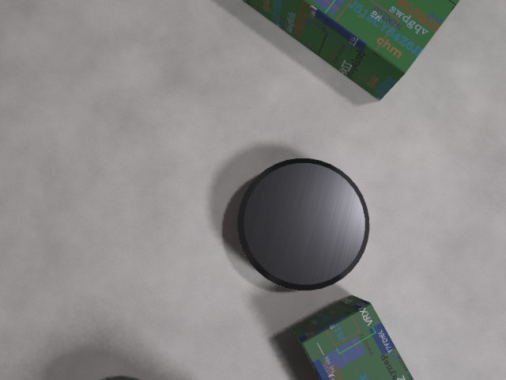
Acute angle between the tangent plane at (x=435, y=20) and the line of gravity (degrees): 90
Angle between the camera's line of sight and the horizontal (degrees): 83
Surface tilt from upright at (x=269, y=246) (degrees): 90
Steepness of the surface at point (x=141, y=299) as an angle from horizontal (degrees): 0
